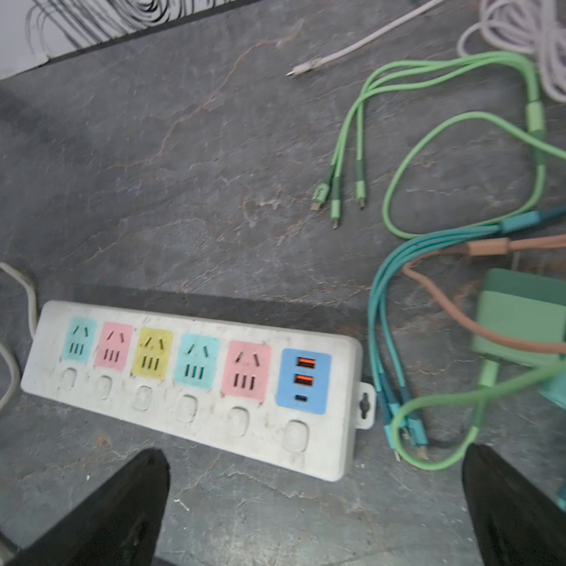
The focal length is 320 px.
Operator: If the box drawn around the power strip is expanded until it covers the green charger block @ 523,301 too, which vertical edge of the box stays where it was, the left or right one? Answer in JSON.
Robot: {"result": "left"}
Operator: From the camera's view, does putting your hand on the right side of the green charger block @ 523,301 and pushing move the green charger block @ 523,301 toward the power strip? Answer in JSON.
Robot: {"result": "yes"}
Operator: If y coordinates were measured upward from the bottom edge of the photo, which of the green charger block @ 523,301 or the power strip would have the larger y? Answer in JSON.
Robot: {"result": "the green charger block"}
